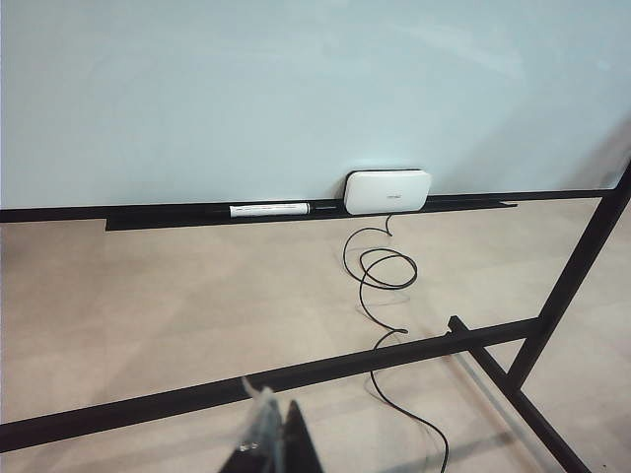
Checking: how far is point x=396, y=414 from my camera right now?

1176 millimeters

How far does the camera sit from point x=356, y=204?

624 millimeters

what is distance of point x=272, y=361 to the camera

1271 millimeters

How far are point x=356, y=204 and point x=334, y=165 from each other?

63 millimeters

